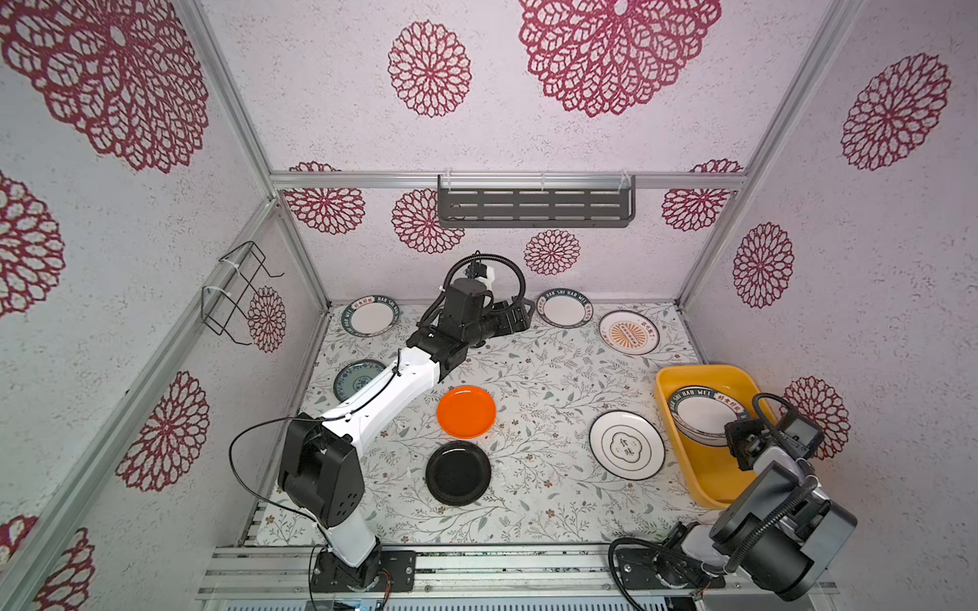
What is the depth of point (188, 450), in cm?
71.6
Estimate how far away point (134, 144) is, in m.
0.60
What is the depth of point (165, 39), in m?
0.67
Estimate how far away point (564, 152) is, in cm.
92.4
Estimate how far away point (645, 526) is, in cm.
81.1
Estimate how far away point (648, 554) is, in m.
0.77
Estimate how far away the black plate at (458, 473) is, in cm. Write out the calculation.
Actual size ≈ 15.1 cm
Endpoints: (425, 473), (491, 473)
Size in the image = 491 - 425 = 66 px
Focal length ≈ 380 px
Depth = focal length * actual size / size in the image = 380 * 15.1 / 66 = 86.9 cm
